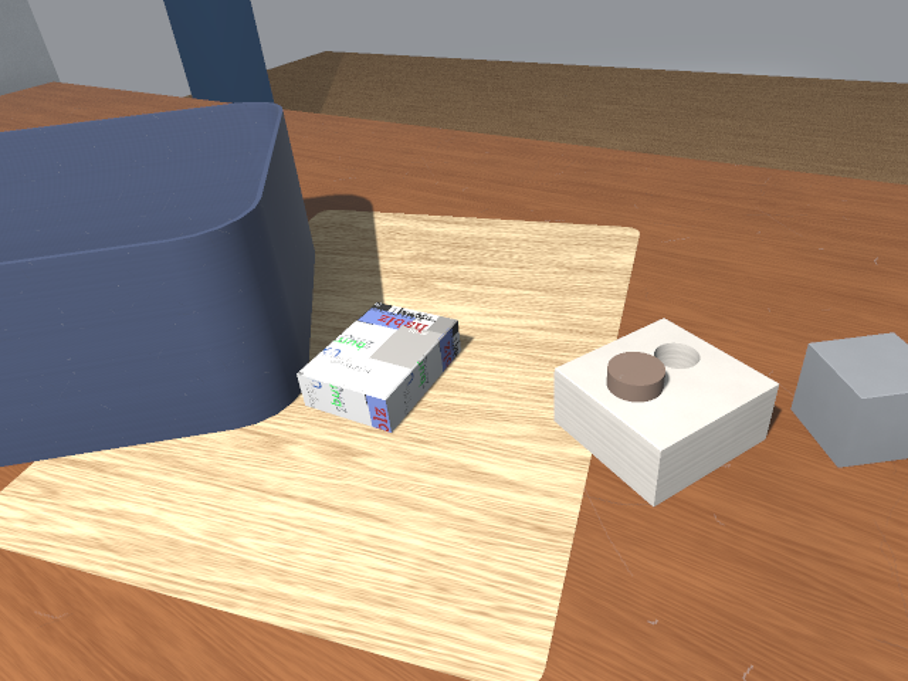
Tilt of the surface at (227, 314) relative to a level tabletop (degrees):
90°
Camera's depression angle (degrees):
34°
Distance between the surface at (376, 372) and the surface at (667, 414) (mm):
152 millimeters
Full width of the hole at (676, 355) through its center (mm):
22 millimeters
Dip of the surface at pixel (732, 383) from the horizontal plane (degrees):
0°
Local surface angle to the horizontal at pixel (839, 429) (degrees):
90°
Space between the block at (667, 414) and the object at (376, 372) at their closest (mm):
76 millimeters
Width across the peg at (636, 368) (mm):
26 millimeters
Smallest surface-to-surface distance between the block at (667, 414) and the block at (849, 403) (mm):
23 millimeters
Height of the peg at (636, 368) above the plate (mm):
10 millimeters
